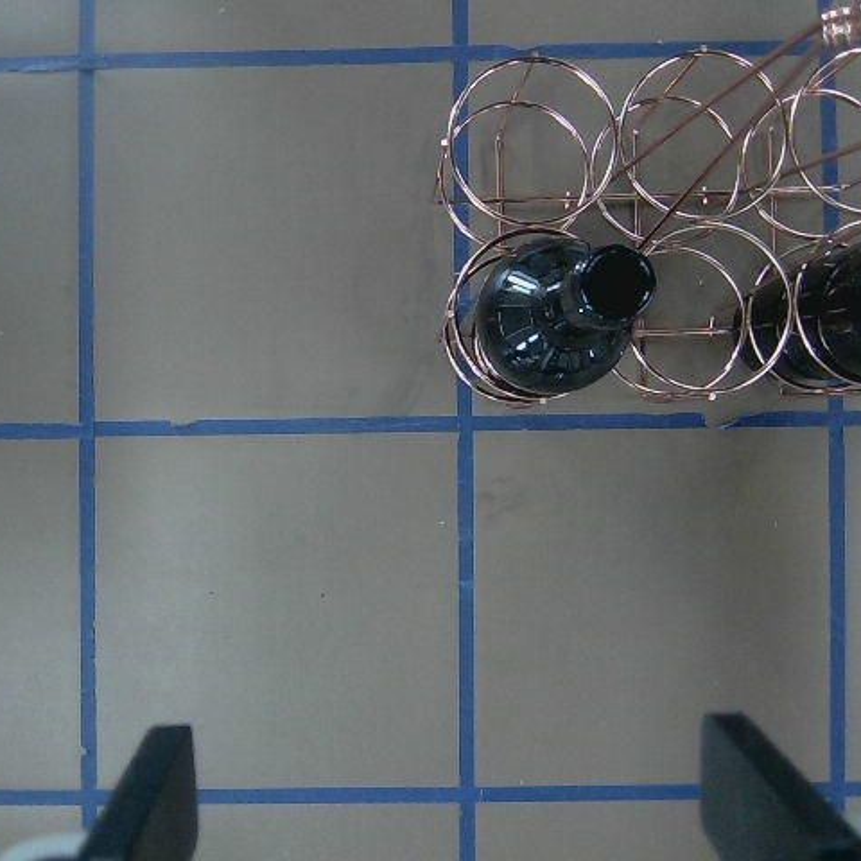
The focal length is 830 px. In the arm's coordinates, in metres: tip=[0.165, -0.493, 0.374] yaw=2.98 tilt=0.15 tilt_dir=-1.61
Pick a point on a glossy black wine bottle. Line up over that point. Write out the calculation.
Glossy black wine bottle: at (562, 304)
Spot straight below the gripper: (414, 552)
Offset right in the image ≈ 0.054 m
Offset up in the image ≈ 0.112 m
Image right, in the arm's axes = (cos(yaw), sin(yaw)) = (cos(2.98), sin(2.98)) = (-0.987, 0.161)
Image up, in the arm's axes = (-sin(yaw), cos(yaw)) = (-0.161, -0.987)
Move = offset right × image right + offset up × image up = 0.054 × (-0.987, 0.161) + 0.112 × (-0.161, -0.987) = (-0.071, -0.102) m
Target = tip + move = (0.165, -0.493) + (-0.071, -0.102) = (0.094, -0.595) m
Distance to move = √((-0.071)² + (-0.102)²) = 0.124 m
Lined up before moving (within 0.02 m)? 0.124 ≥ 0.02, so no
